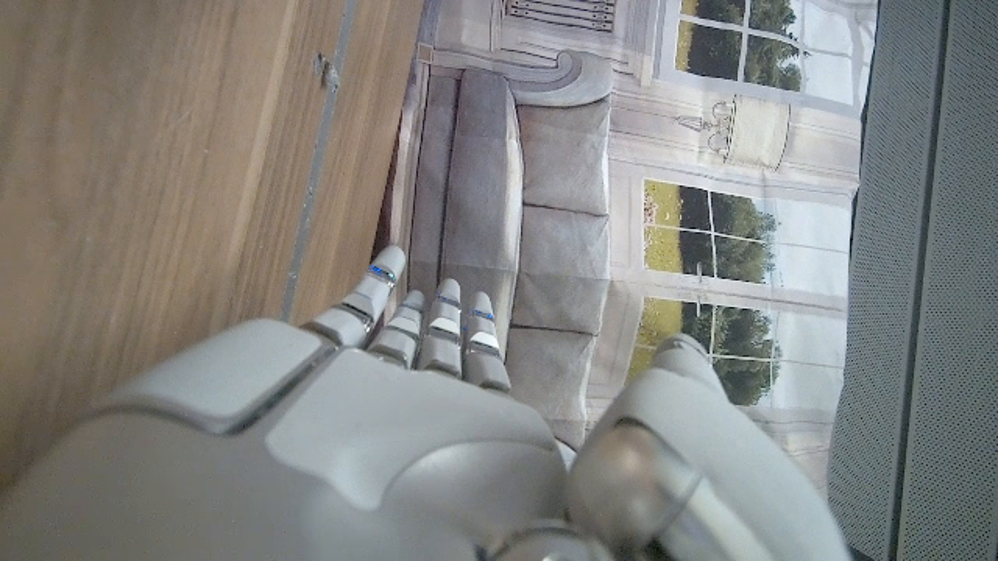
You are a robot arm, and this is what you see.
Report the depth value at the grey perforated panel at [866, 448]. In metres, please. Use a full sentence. From where the picture was taken, the grey perforated panel at [866, 448] is about 1.121 meters away.
